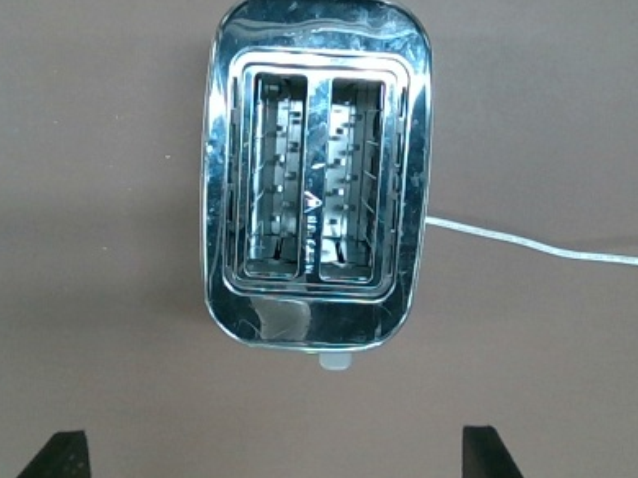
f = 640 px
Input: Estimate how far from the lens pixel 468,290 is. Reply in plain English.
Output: Pixel 468,290 has a depth from the camera of 63.2 cm.
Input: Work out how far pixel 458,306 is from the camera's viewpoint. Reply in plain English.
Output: Seen from the camera, pixel 458,306 lies at a depth of 63.5 cm.
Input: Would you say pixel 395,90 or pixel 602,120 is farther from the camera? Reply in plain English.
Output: From the camera's viewpoint, the farther of pixel 395,90 and pixel 602,120 is pixel 602,120.
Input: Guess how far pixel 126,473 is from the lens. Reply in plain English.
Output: From where the picture was taken, pixel 126,473 is about 66.3 cm away.
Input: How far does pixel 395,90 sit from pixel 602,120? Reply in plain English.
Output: The segment joining pixel 602,120 and pixel 395,90 has a length of 28.7 cm.
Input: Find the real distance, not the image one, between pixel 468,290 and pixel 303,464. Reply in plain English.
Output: The estimated distance from pixel 303,464 to pixel 468,290 is 24.7 cm.
